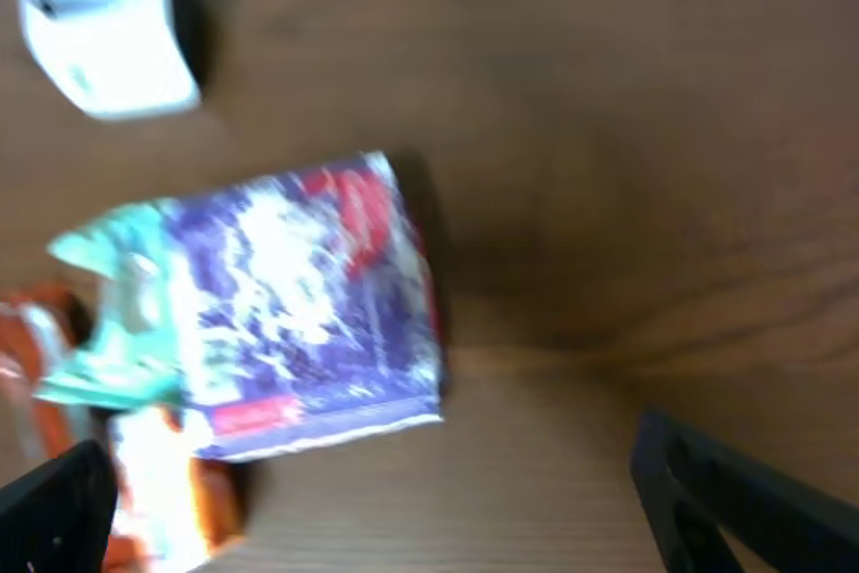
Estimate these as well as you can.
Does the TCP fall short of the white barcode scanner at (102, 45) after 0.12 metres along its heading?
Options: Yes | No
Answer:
Yes
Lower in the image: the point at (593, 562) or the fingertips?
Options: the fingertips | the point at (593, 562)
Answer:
the point at (593, 562)
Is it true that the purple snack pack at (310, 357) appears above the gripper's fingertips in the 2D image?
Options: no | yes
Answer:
yes
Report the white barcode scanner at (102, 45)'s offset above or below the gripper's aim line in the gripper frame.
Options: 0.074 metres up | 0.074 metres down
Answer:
0.074 metres up
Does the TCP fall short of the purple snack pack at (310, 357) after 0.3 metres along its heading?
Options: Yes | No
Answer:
No
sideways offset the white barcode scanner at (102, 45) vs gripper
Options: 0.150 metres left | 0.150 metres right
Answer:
0.150 metres left
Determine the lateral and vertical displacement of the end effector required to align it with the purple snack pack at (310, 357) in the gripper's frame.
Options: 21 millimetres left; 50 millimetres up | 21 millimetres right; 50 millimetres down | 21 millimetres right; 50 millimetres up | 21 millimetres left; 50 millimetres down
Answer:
21 millimetres left; 50 millimetres down
